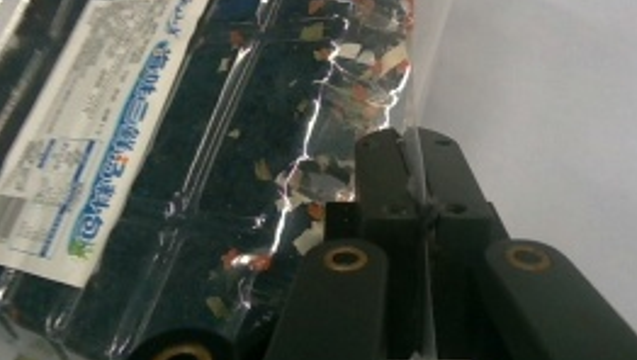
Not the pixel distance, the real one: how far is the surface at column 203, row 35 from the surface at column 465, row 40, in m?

approx 0.088 meters

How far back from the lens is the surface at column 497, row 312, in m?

Around 0.065 meters.

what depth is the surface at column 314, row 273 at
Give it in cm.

Estimated at 7.0 centimeters.

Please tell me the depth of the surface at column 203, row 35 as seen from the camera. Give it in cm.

The camera is 17.8 centimeters from the surface at column 203, row 35.

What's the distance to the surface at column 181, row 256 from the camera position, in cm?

Its depth is about 13.4 centimeters.

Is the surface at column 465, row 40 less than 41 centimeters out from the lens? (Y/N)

Y

